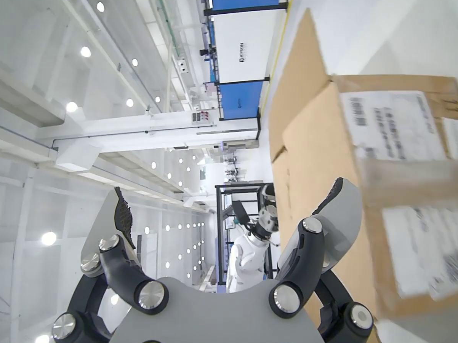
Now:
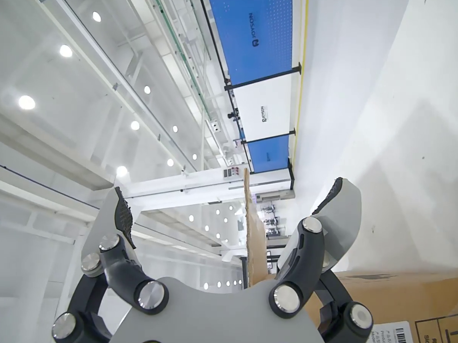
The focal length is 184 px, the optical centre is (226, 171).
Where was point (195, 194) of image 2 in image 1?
[160, 137]
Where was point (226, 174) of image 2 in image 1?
[195, 118]
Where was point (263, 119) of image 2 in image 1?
[241, 59]
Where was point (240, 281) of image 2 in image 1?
[199, 224]
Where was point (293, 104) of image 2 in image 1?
[270, 49]
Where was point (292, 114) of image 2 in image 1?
[270, 58]
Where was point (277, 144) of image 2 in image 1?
[249, 90]
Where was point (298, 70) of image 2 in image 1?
[285, 7]
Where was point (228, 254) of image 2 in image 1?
[190, 200]
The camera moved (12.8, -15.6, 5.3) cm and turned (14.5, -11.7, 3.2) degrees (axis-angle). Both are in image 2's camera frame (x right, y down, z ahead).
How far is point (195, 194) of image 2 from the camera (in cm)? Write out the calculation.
In image 1: (160, 137)
Lens distortion: small
With the camera's turn undone = (160, 137) rotated by (-14.5, 11.7, -3.2) degrees = (200, 187)
Parallax in y = 187 − 194 = -7 px, too small to triangulate
Depth by eye ≈ 462.2 cm
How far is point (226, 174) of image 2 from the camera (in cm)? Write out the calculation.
In image 1: (195, 118)
Lens distortion: small
With the camera's turn undone = (195, 118) rotated by (-14.5, 11.7, -3.2) degrees = (232, 167)
Parallax in y = 167 − 174 = -7 px, too small to triangulate
Depth by eye ≈ 455.4 cm
